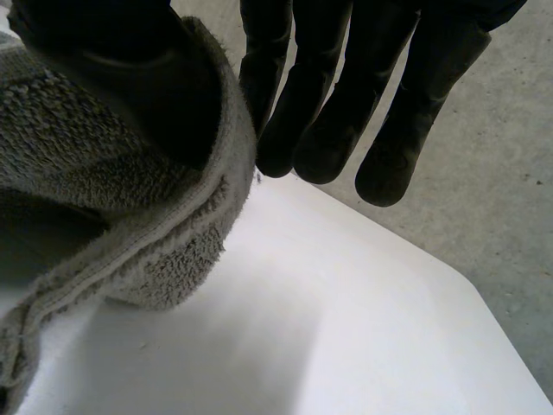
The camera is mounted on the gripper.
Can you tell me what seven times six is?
Seven times six is 42.
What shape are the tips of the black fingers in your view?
The fingertips are rounded.
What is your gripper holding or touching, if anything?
It is touching a grey, fuzzy cloth, with the black thumb pressed against it.
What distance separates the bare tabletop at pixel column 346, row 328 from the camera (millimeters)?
about 272mm
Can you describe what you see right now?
A black robotic hand is at a grey terry-like cloth over a smooth white surface, with a speckled grey floor beyond the edge.
